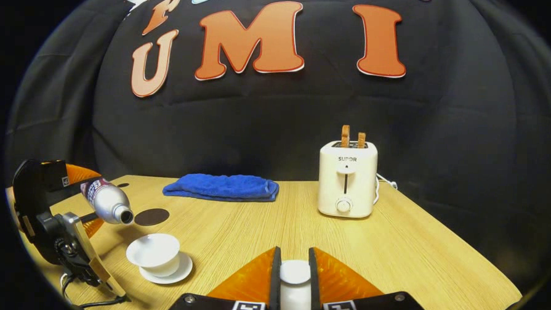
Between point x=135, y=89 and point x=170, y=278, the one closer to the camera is point x=170, y=278.
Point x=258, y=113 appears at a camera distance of 58.2cm.
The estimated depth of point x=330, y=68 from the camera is 48.9cm.
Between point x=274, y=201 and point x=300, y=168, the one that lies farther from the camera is point x=300, y=168.
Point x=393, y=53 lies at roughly 41.5cm from the camera.
